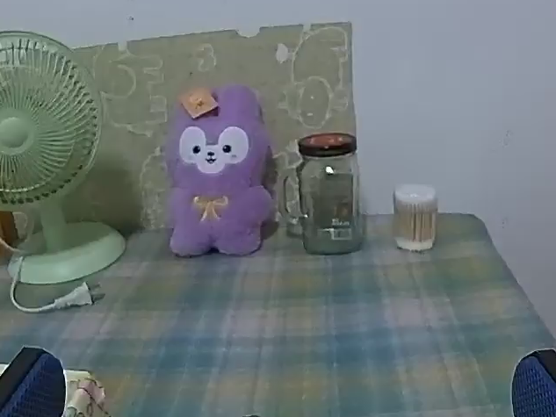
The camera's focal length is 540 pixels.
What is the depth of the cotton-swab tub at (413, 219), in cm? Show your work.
Actual size ≈ 8.3 cm
Edges: (415, 184), (415, 251)
Size in the image = 251 - 184 = 67 px
Depth = focal length · actual size / size in the image = 540 · 8.3 / 67 = 66.9 cm
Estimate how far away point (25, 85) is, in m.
0.545
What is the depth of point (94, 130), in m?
0.609
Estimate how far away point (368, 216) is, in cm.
77.5
